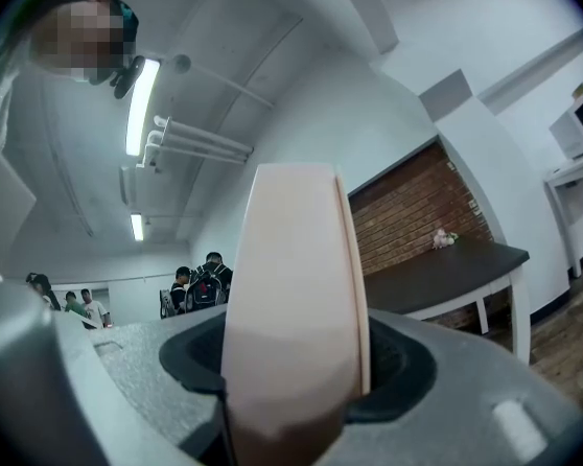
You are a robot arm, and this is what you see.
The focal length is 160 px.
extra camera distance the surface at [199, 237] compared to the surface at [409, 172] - 277cm
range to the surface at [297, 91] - 152cm
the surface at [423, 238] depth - 97cm
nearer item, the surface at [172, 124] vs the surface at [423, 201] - the surface at [423, 201]
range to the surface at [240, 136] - 212cm
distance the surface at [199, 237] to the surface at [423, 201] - 442cm
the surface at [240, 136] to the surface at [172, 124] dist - 102cm
